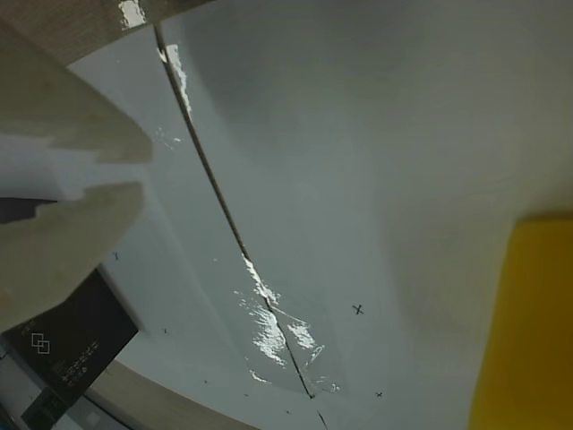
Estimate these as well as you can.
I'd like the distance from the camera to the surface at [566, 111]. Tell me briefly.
10.1 centimetres, roughly.

